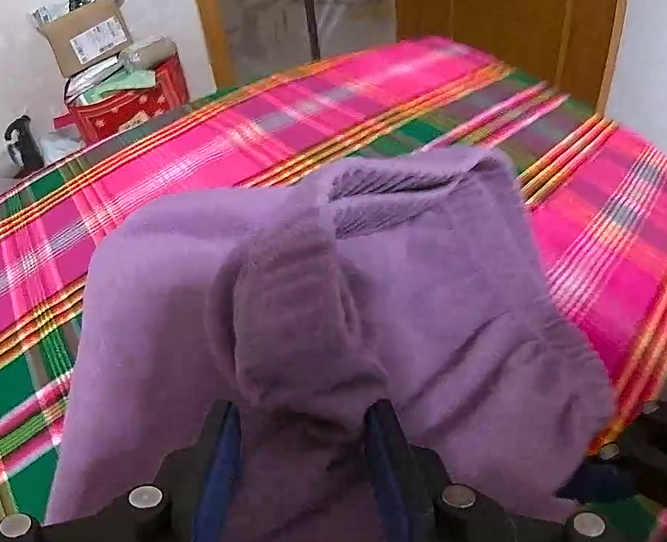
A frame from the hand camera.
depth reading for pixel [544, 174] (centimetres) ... 31.2
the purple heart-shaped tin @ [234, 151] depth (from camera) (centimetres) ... not in frame
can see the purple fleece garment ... yes
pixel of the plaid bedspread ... [634, 237]
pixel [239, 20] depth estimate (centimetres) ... 136.1
